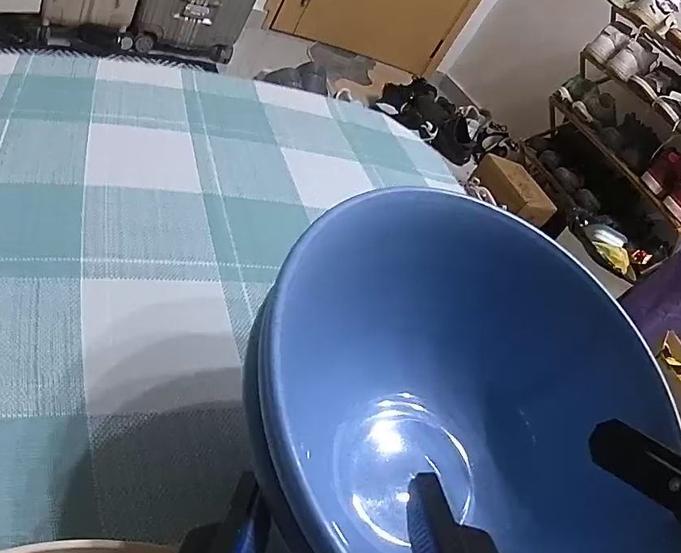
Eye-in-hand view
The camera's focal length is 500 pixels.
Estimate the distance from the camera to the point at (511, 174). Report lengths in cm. 144.7 cm
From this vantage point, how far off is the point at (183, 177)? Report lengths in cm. 30.6 cm
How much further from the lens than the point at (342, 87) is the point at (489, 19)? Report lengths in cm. 37.9 cm
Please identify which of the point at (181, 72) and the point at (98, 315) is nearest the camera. the point at (98, 315)
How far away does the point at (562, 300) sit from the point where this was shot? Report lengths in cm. 19.9 cm
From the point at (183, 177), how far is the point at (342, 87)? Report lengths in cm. 158.5 cm
